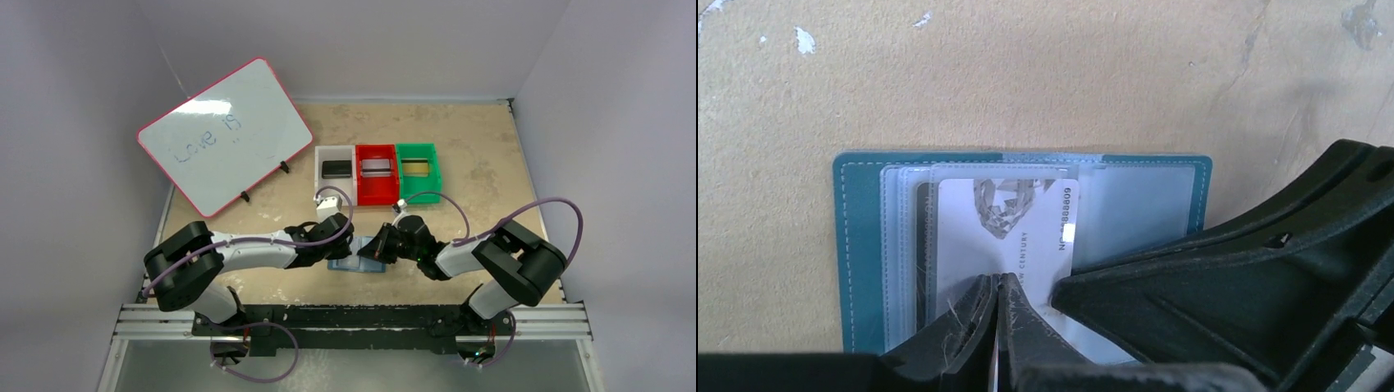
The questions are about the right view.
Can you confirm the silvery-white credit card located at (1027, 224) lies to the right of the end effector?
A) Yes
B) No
A
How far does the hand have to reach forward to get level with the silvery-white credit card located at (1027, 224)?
2.2 centimeters
